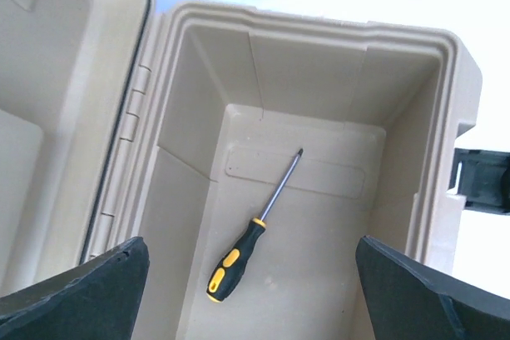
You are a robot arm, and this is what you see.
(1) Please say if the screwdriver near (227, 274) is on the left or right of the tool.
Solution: Left
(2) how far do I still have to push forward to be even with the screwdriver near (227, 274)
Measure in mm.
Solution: About 108 millimetres
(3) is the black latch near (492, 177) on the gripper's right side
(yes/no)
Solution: Yes
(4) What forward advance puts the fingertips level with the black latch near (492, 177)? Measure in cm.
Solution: About 11 centimetres
